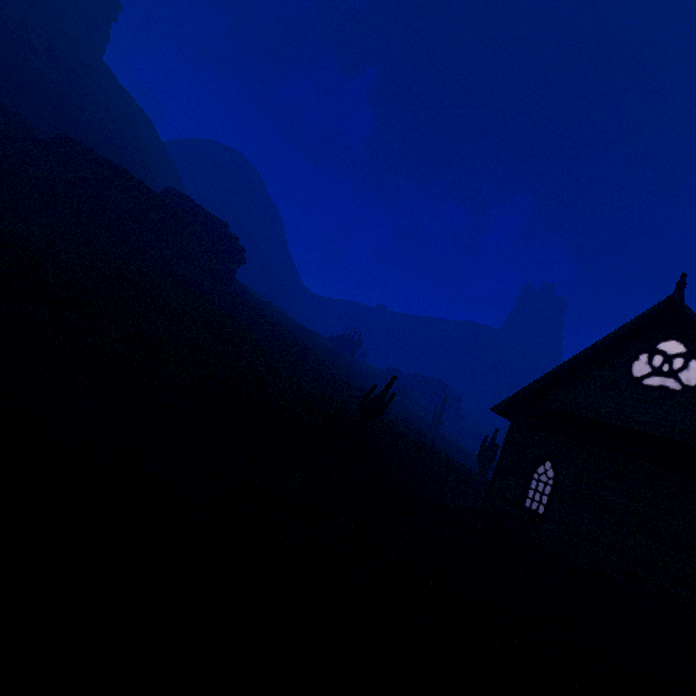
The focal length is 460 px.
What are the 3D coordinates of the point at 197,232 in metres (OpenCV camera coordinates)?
(-12.53, -9.84, 40.43)

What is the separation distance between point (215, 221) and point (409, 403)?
40.9 m

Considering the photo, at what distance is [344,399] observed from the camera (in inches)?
1239

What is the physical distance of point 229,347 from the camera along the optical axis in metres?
22.7

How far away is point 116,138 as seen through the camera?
55.6 metres

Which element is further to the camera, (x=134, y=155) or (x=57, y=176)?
(x=134, y=155)

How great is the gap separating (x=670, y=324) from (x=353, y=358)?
2208 inches

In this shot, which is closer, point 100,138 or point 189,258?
point 189,258

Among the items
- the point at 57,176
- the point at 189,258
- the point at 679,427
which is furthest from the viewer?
the point at 189,258

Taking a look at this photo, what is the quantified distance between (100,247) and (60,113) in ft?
98.1

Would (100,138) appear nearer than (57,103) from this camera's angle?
No

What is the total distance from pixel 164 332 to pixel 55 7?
2296 inches

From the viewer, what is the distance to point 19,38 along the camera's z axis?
46.8 m

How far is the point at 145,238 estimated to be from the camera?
109ft

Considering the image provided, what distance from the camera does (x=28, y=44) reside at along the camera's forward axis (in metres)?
47.7

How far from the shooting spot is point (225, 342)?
23.5 m

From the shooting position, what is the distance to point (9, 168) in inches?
1054

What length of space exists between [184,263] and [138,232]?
5.32m

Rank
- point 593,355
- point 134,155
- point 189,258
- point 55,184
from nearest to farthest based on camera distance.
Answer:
point 593,355, point 55,184, point 189,258, point 134,155

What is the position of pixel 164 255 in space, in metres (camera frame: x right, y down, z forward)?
(-12.55, -6.44, 33.39)

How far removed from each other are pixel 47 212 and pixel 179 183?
171 feet

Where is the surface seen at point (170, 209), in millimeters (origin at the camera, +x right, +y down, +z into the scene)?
(-13747, -10921, 37508)

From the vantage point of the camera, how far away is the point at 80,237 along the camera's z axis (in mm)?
26682
